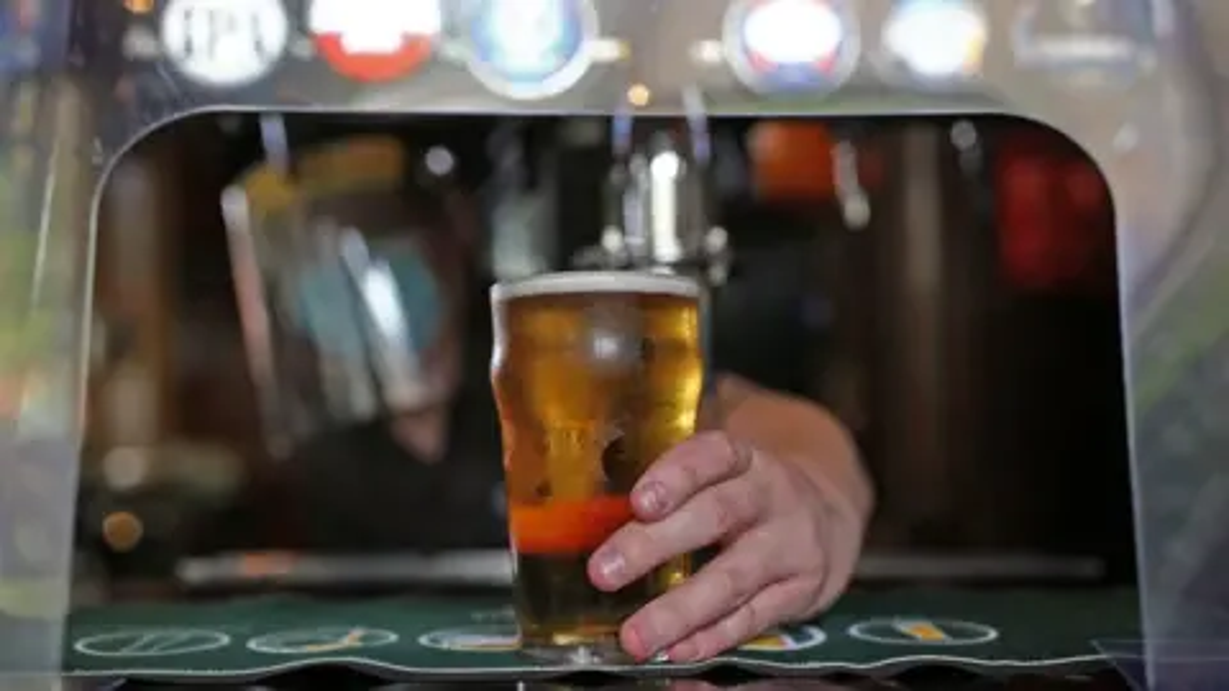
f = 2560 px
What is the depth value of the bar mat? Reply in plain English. 40.2 inches or so.
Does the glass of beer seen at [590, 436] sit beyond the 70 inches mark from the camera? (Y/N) N.
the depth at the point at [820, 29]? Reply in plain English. The camera is 40.1 inches from the point at [820, 29].
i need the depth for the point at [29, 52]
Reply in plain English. Its depth is about 39.3 inches.
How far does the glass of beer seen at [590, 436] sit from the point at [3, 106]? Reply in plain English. 10.4 inches
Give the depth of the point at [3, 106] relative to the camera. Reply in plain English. That's 39.3 inches.
